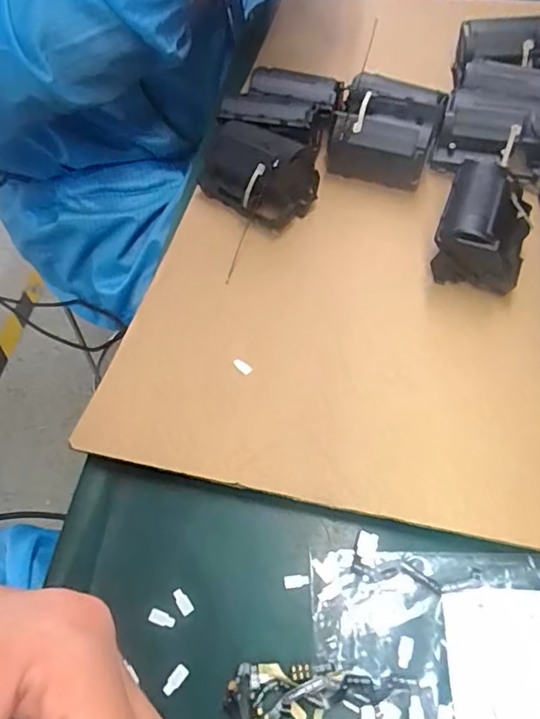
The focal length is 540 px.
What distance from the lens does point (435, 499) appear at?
0.24 metres

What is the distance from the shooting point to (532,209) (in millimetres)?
335

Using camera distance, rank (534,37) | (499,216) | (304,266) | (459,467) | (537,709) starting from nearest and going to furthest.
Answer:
(537,709)
(459,467)
(499,216)
(304,266)
(534,37)

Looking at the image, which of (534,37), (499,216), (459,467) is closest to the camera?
(459,467)

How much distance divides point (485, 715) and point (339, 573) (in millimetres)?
73

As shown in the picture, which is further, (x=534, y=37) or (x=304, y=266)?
(x=534, y=37)

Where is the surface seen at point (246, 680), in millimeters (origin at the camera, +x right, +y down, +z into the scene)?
(-9, 126, 210)

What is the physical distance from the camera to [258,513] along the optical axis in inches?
9.65

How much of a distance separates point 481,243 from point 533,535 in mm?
150

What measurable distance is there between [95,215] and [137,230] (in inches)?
1.73

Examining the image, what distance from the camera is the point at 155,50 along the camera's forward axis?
381 millimetres

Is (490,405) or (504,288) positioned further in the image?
(504,288)

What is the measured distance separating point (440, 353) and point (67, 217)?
1.349 ft

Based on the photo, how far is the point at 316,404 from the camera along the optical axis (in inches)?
10.83

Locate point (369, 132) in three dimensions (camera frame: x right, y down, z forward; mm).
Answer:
(66, -150, 355)

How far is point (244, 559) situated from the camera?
237 mm

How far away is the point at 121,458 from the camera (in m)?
0.25

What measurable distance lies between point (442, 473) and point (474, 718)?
0.312ft

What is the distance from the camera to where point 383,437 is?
26.1 centimetres

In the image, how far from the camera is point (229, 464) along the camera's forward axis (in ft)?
0.82

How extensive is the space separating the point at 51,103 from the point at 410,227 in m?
0.27

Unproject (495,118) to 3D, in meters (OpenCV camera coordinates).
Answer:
(0.147, -0.158, 0.350)

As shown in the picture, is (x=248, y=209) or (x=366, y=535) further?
(x=248, y=209)
